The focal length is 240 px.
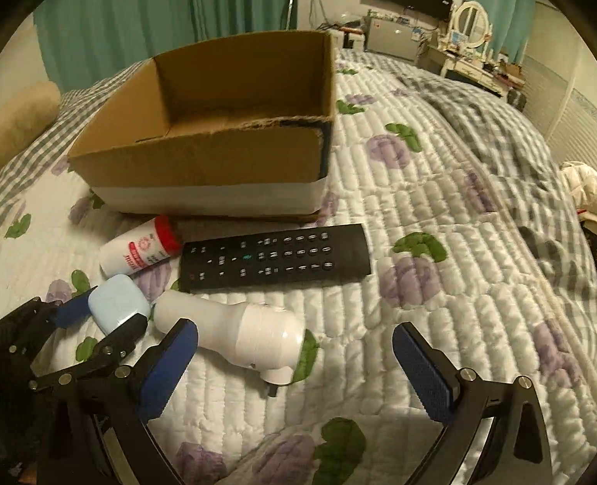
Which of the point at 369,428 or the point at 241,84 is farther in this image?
the point at 241,84

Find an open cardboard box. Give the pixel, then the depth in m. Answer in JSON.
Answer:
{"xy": [203, 155], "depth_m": 0.130}

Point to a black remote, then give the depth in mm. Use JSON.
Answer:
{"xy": [275, 257], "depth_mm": 174}

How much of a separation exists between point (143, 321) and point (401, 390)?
17.4 cm

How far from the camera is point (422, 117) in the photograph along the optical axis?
23.0 centimetres

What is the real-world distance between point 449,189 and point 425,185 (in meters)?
0.024

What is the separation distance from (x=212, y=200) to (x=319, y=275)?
0.098 meters

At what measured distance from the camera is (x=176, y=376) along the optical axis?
75 mm

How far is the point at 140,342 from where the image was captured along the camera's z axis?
0.143m

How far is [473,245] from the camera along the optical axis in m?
0.132

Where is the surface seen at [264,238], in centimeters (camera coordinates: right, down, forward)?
(-2.6, -0.3, 18.2)

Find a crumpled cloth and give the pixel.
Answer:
[583, 186]

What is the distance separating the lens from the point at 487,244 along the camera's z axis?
0.415 feet

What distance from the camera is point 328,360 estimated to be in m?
0.146

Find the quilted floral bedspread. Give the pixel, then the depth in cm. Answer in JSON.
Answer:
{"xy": [451, 233], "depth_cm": 15.1}

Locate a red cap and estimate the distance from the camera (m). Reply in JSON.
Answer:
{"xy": [168, 234], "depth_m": 0.168}

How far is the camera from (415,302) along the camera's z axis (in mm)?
131

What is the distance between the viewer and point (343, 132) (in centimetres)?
24.5

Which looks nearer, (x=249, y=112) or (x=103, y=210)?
(x=103, y=210)

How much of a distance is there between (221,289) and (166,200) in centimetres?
8.7

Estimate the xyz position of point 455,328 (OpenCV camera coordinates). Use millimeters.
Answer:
(84, 44, 101)

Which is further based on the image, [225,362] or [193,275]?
[193,275]

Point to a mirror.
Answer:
(471, 15)
